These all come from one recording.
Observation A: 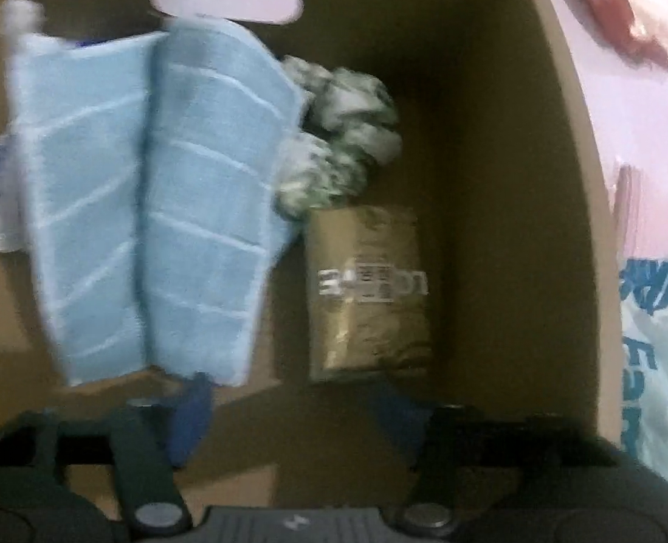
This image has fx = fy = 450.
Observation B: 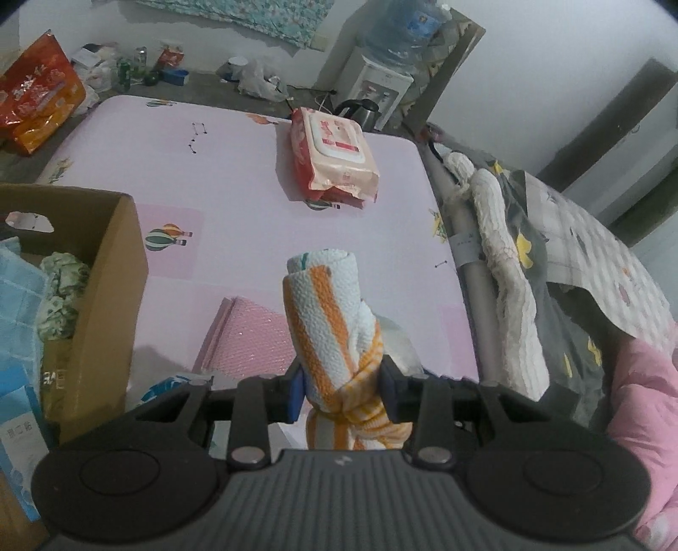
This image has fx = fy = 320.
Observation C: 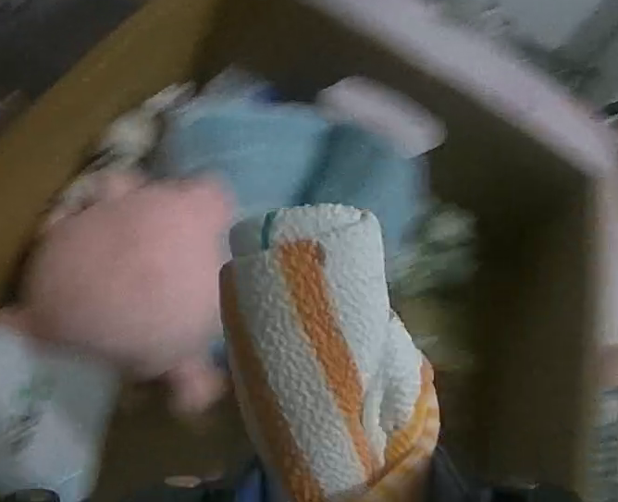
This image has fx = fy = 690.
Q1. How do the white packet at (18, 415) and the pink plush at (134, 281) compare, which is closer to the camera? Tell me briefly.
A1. The white packet, it seems.

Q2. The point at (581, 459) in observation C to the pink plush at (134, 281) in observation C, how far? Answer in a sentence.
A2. It comes to 211 millimetres.

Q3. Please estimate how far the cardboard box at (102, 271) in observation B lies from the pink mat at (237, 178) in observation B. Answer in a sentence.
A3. It comes to 269 millimetres.

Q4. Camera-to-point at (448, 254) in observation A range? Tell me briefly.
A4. Depth: 210 millimetres.

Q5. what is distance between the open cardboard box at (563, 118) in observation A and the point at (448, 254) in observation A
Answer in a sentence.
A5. That's roughly 92 millimetres.

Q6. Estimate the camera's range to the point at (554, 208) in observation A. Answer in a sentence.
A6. I'd say 134 millimetres.

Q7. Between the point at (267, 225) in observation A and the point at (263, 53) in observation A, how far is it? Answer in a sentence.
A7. My estimate is 75 millimetres.

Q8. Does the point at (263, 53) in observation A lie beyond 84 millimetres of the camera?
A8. Yes.

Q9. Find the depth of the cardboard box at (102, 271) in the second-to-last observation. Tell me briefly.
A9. Approximately 156 millimetres.

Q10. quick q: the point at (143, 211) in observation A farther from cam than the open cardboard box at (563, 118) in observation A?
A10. Yes.

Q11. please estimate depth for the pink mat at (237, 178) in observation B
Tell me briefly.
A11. Around 389 millimetres.

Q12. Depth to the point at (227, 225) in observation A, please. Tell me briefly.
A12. Depth: 182 millimetres.

